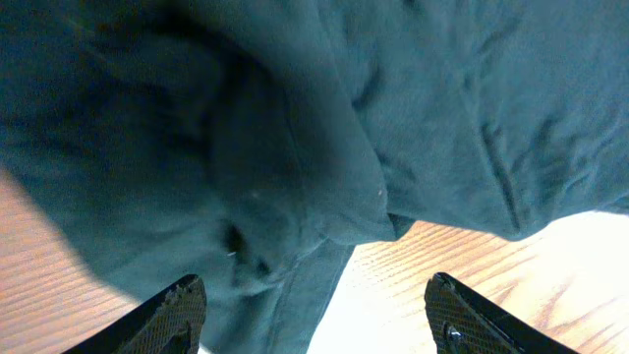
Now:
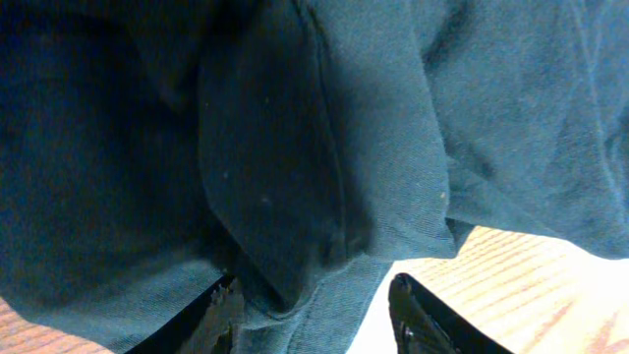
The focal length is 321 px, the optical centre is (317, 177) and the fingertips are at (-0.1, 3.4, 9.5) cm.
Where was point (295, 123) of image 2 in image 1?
[272, 143]
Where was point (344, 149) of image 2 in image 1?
[305, 159]
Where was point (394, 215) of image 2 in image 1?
[344, 206]
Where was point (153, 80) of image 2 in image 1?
[183, 121]
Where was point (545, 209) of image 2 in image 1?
[455, 202]
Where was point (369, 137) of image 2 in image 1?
[320, 150]
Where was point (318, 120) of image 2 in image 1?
[287, 142]
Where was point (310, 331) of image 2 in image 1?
[291, 300]
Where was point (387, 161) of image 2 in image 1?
[335, 167]
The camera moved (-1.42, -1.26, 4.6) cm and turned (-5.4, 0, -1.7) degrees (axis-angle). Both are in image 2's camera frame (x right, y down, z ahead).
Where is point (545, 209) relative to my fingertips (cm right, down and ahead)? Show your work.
In image 1: (455, 202)
Lens distortion: small
Without the rotation = (455, 202) rotated by (5.4, 0, 1.7) degrees = (454, 176)
Parallax in x = 454 - 545 = -91 px
Pixels from centre = 454 - 317 = 137 px
Depth = (focal length * move right - pixels from centre * move ahead) / parallax = (321 * (-1.42) - 137 * 4.6) / (-91) = (-455.82 - 630.2) / (-91) = -1086.02 / (-91) = 11.9 cm
Right of the camera ~ 8.6 cm
Down from the camera ~ 1.2 cm
Offset = (right, down, depth) - fingertips = (8.6, 1.2, 11.9) - (-0.1, 3.4, 9.5) = (8.7, -2.2, 2.4) cm
Between the fingers? no
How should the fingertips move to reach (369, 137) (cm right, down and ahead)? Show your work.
In image 1: (320, 150)
Lens distortion: small
Without the rotation = (320, 150) rotated by (5.4, 0, 1.7) degrees = (321, 119)
Parallax in x = 321 - 369 = -48 px
Pixels from centre = 321 - 317 = 4 px
Depth = (focal length * move right - pixels from centre * move ahead) / parallax = (321 * (-1.42) - 4 * 4.6) / (-48) = (-455.82 - 18.4) / (-48) = -474.22 / (-48) = 9.9 cm
Right of the camera = (x - centre x) * depth / focal length = (369 - 317) * 9.9 / 321 = 1.6 cm
Down from the camera = (y - centre y) * depth / focal length = (137 - 177) * 9.9 / 321 = -1.2 cm
Offset = (right, down, depth) - fingertips = (1.6, -1.2, 9.9) - (-0.1, 3.4, 9.5) = (1.7, -4.6, 0.4) cm
Between the fingers? no
